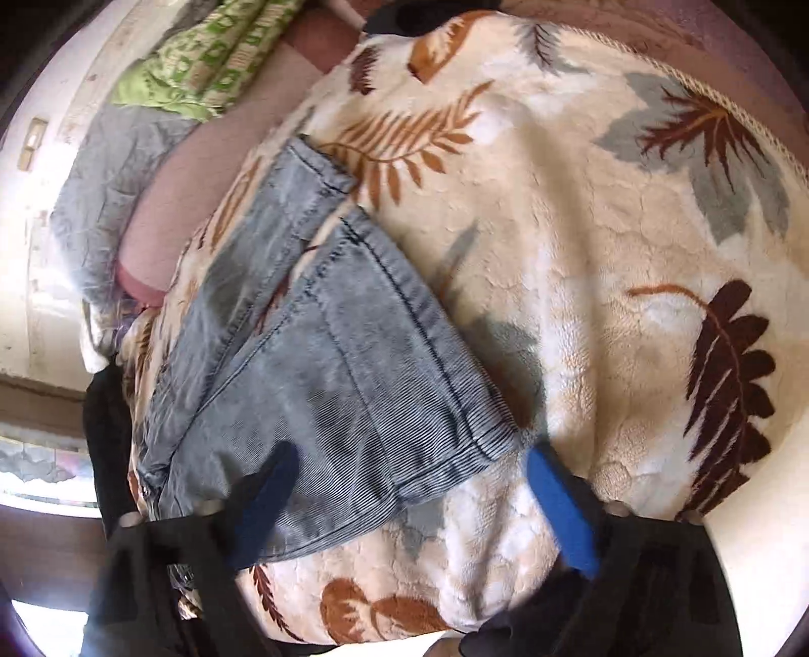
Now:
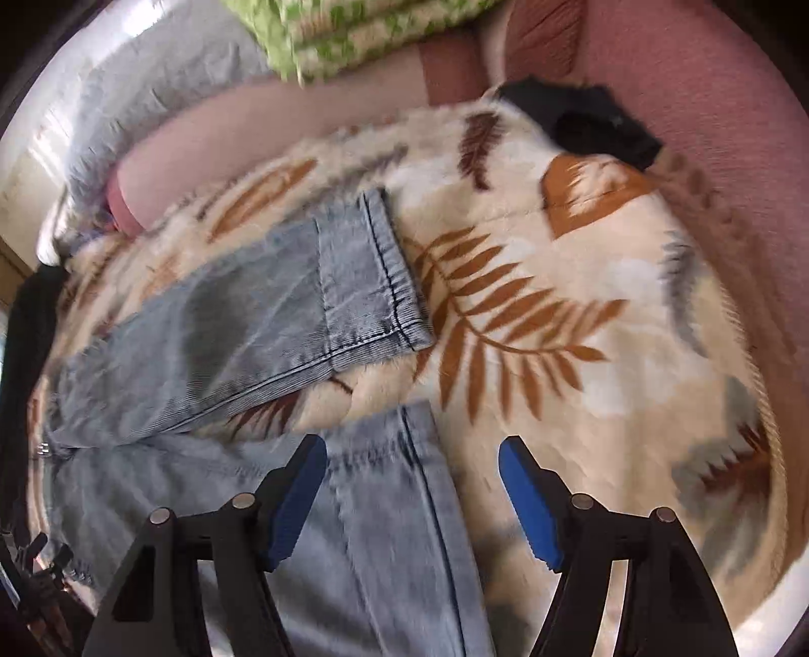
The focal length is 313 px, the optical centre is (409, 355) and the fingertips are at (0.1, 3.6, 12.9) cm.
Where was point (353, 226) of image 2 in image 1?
[289, 164]
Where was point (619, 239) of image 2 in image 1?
[476, 53]
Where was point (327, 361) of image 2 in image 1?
[296, 238]
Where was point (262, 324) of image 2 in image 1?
[256, 257]
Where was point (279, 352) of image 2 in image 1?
[269, 259]
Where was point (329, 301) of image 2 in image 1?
[289, 210]
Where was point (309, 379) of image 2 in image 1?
[290, 258]
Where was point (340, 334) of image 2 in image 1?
[298, 219]
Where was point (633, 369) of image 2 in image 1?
[513, 106]
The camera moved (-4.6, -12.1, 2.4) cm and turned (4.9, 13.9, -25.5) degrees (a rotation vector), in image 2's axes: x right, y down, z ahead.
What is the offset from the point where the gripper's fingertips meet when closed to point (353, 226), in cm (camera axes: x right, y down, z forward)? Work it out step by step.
Same point in image 1: (289, 164)
Lens distortion: too large to triangulate
Estimated depth ≈ 23.8 cm
Right of the camera ≈ -4.6 cm
Down from the camera ≈ -10.6 cm
From the fingertips = (right, down, depth) - fingertips = (-4.6, -10.6, 23.8) - (0.1, 3.6, 12.9) = (-4.7, -14.2, 10.9) cm
Is that point where the fingertips would close? no
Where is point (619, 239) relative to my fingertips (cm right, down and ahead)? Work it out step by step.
Same point in image 1: (476, 53)
Lens distortion: too large to triangulate
Estimated depth ≈ 19.1 cm
Right of the camera ≈ 16.4 cm
Down from the camera ≈ -9.1 cm
From the fingertips = (right, down, depth) - fingertips = (16.4, -9.1, 19.1) - (0.1, 3.6, 12.9) = (16.3, -12.7, 6.2) cm
Is that point where the fingertips would close? no
